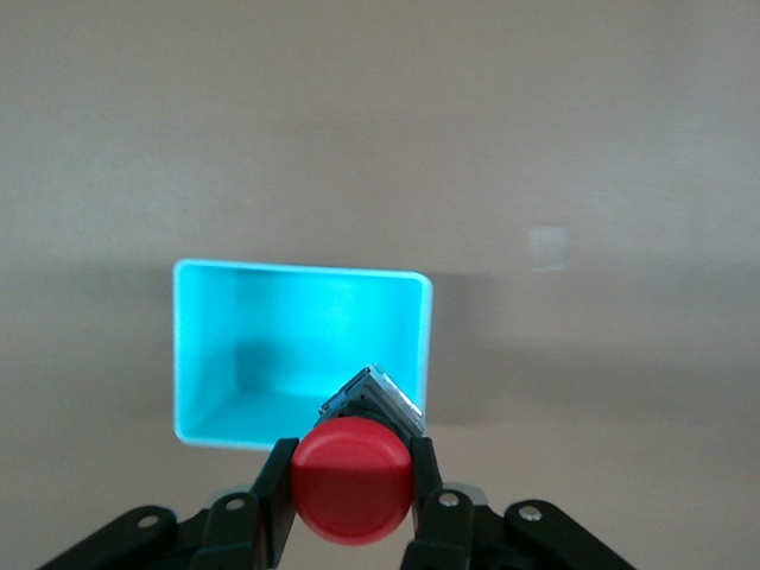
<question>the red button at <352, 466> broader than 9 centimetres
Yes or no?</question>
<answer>no</answer>
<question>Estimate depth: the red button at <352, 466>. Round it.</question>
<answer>14 centimetres</answer>
